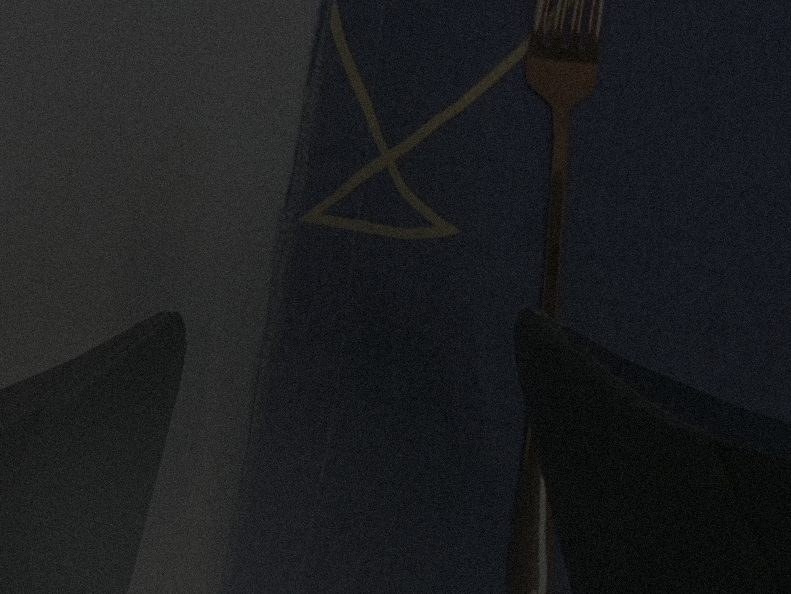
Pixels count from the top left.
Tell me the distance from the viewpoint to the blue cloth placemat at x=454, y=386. Its depth is about 17.3 cm.
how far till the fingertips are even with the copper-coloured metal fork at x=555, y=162 6.4 cm forward.
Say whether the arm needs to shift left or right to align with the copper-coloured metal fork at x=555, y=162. Hmm, right.
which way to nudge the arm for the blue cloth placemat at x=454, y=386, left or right It's right for the blue cloth placemat at x=454, y=386.
